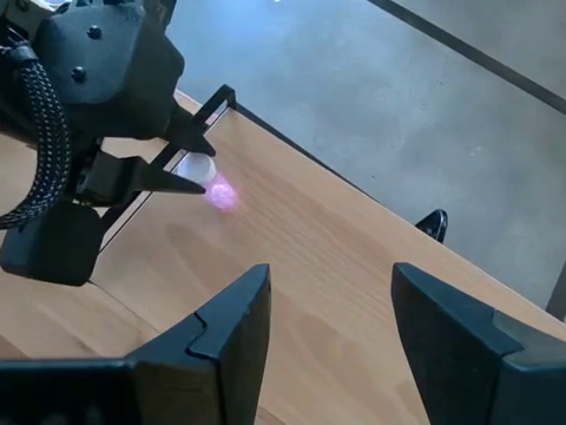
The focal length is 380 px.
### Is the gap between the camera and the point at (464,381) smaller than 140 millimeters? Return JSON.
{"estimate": true}

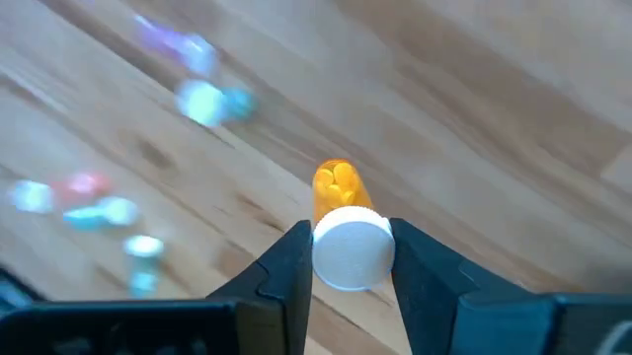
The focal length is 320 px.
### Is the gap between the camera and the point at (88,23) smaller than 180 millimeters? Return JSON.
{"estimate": false}

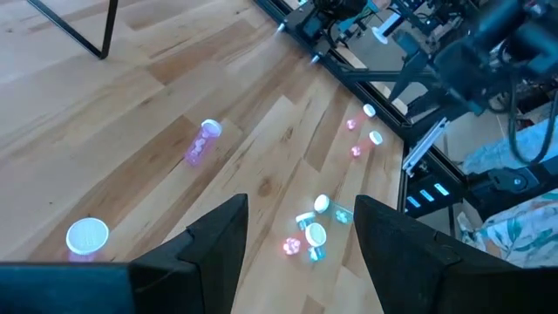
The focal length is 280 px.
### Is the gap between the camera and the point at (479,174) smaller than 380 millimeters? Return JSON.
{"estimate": false}

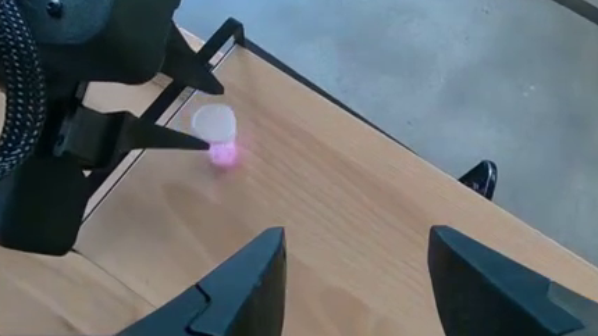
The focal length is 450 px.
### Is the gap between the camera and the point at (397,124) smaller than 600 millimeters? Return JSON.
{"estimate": false}

